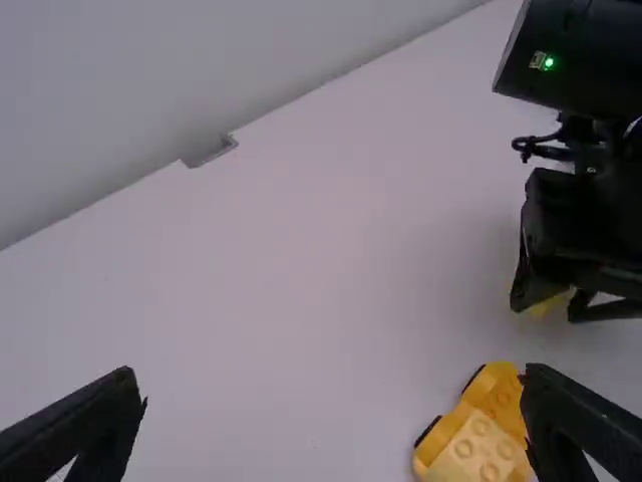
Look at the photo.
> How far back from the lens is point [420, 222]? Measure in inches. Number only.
14.8
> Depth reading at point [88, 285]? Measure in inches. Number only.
14.0
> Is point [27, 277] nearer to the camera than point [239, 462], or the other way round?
point [239, 462]
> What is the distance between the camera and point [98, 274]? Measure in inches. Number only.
14.2
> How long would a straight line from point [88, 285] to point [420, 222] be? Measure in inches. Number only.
12.3
